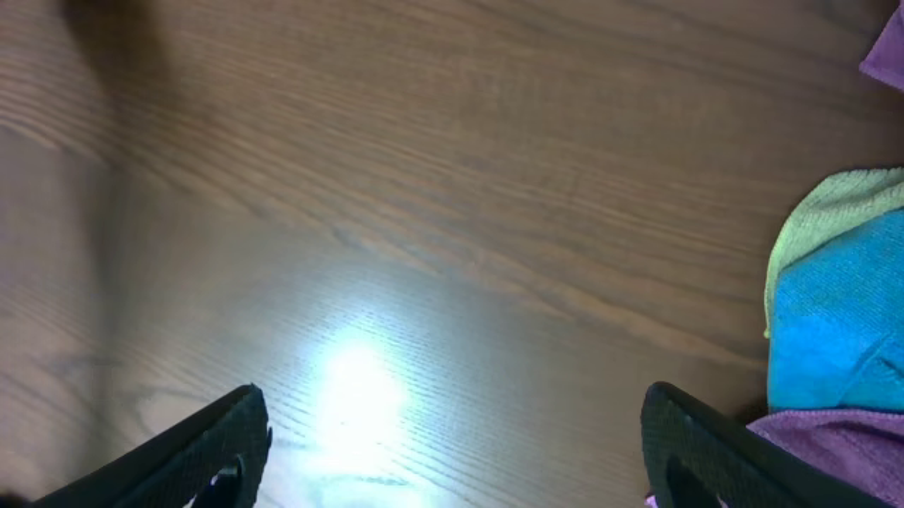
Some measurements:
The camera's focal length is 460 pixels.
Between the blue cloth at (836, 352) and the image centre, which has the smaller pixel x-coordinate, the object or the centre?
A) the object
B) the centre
B
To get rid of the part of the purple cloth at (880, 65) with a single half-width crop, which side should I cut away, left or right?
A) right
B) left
A
